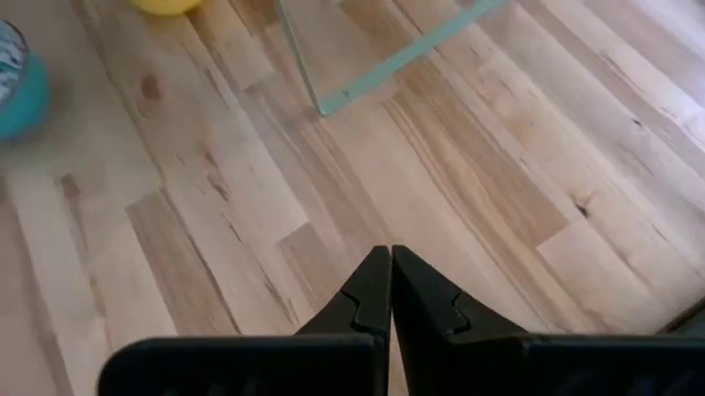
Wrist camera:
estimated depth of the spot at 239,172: 309 millimeters
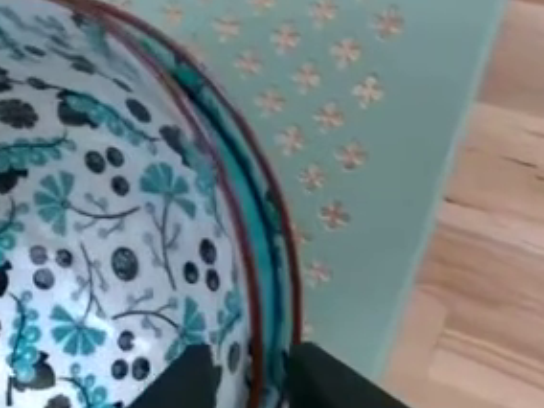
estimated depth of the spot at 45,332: 165 millimeters
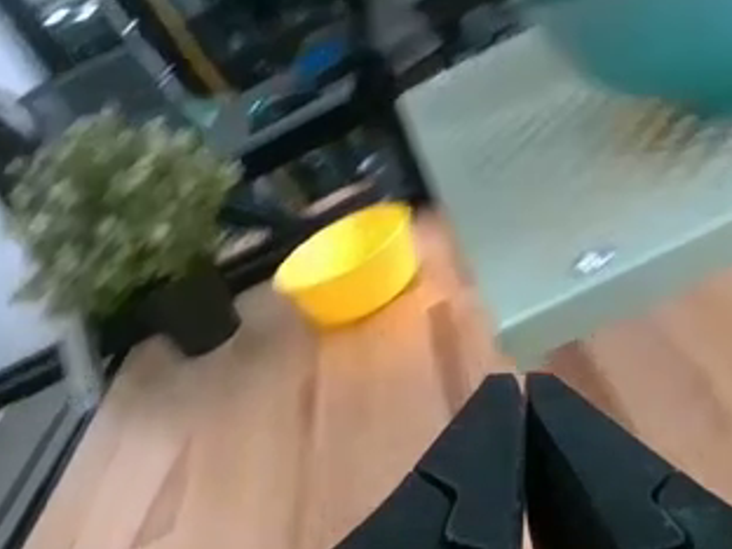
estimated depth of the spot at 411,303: 584 millimeters
